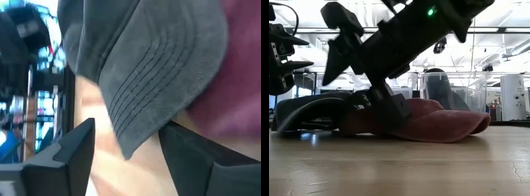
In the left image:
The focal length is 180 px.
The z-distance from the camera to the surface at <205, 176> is 6.7 cm.
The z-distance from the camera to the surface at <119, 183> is 23.3 cm.
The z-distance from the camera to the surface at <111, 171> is 25.0 cm.
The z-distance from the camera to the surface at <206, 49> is 10.6 cm.
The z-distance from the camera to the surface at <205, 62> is 10.6 cm.
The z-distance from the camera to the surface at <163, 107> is 11.0 cm.
